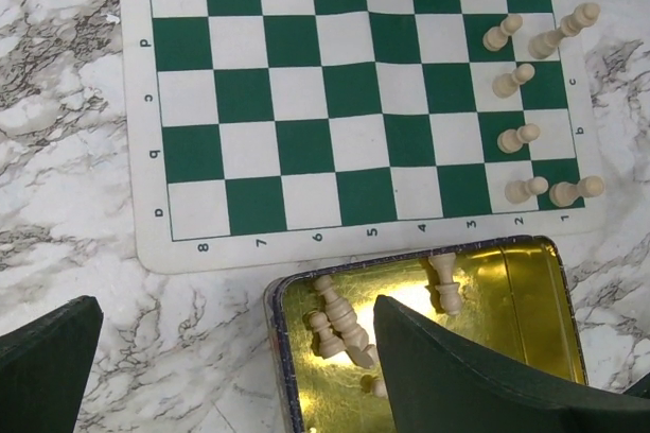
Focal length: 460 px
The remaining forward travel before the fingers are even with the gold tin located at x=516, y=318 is 0.080 m.
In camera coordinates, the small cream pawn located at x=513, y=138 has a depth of 0.317 m.
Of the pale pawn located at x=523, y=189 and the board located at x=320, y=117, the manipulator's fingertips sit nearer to the board.
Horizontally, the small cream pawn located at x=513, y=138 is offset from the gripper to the right.
